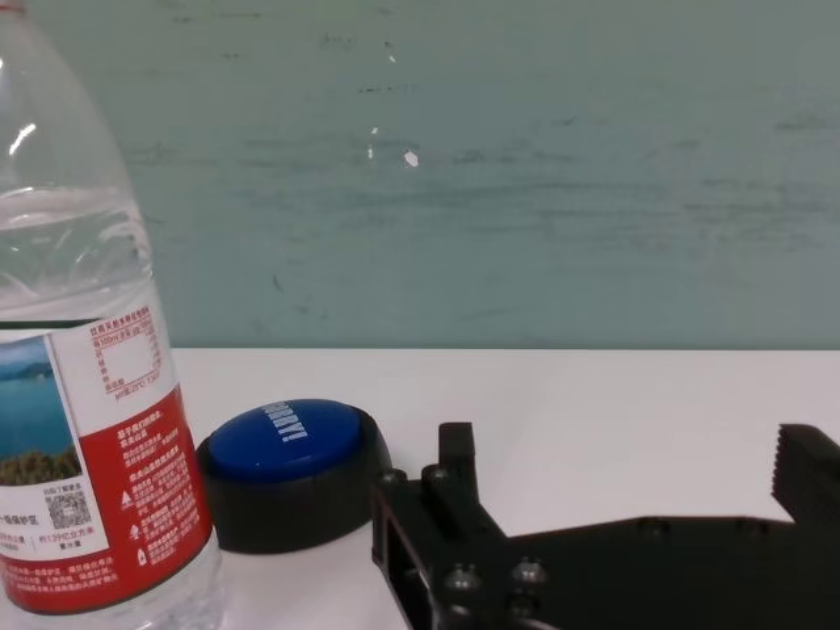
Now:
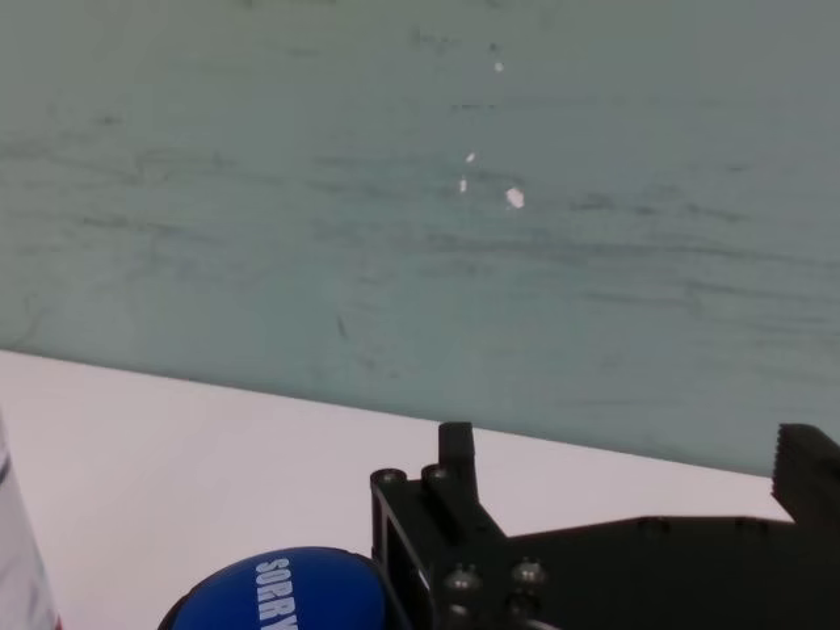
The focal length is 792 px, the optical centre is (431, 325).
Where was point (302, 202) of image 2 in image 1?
[236, 179]
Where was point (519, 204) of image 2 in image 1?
[414, 163]
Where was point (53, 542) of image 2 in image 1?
hidden
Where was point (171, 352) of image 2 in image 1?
hidden
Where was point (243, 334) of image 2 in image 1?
[187, 298]
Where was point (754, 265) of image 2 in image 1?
[587, 193]
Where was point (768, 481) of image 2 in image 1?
[613, 353]
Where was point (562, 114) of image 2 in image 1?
[441, 92]
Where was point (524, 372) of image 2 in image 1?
[428, 297]
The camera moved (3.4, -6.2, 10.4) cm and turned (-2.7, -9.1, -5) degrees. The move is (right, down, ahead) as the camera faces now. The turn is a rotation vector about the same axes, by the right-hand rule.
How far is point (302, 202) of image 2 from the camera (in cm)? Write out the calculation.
In image 1: (236, 179)
Lens distortion: small
Corrected for the turn = (236, 179) rotated by (2.7, 9.1, 5) degrees = (379, 133)
Parallax in x = 379 - 302 = 77 px
Pixels from centre = 379 - 431 = -52 px
Depth = (focal length * move right - pixels from centre * move ahead) / parallax = (792 * 3.4 - (-52) * 10.4) / 77 = (2692.8 - (-540.8)) / 77 = 3233.6 / 77 = 42.0 cm
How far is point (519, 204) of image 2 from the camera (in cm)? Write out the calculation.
In image 1: (414, 163)
Lens distortion: small
Corrected for the turn = (414, 163) rotated by (2.7, 9.1, 5) degrees = (557, 126)
Parallax in y = 126 - 204 = -78 px
Pixels from centre = 126 - 325 = -199 px
Depth = (focal length * move down - pixels from centre * move ahead) / parallax = (792 * (-6.2) - (-199) * 10.4) / (-78) = (-4910.4 - (-2069.6)) / (-78) = -2840.8 / (-78) = 36.4 cm
